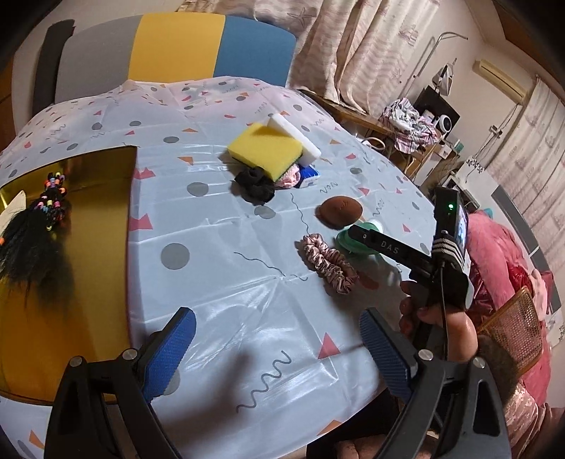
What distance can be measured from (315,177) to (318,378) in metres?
0.311

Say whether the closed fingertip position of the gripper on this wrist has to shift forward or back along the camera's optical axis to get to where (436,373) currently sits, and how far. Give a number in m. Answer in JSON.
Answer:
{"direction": "back", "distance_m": 0.078}

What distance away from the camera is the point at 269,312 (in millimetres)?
199

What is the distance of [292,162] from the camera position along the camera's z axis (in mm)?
304

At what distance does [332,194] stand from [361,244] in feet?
0.469

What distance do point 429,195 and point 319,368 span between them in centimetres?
291.3

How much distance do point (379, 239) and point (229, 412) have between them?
21.6 cm

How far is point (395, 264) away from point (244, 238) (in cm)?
24.0

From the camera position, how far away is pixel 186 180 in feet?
0.908

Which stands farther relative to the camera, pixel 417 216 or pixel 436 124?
pixel 436 124

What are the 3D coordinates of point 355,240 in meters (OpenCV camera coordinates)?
(0.103, -0.008, 0.274)

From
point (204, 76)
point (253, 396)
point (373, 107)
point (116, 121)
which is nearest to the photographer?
point (253, 396)

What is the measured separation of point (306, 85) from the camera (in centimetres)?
101.8

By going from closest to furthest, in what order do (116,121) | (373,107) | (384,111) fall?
1. (116,121)
2. (373,107)
3. (384,111)

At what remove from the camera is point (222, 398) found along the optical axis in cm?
13.8

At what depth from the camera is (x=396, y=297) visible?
10.62 inches

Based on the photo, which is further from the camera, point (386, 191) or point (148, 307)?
point (386, 191)

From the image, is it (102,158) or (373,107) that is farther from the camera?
(373,107)

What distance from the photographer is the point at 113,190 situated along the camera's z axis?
8.79 inches

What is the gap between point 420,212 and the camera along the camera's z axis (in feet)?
1.638

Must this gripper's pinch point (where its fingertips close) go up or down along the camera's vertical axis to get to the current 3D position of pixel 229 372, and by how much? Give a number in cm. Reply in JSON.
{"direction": "down", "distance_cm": 6.8}

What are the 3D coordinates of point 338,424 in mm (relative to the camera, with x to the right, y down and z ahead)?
(58, 168, 148)

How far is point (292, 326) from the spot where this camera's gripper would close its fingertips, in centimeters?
8.1

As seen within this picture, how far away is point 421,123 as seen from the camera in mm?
1271

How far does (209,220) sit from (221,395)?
7.37 inches

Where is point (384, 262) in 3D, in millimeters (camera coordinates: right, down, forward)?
(164, 25, 306)

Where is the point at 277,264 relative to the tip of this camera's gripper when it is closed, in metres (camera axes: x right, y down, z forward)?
(0.000, -0.015, 0.109)
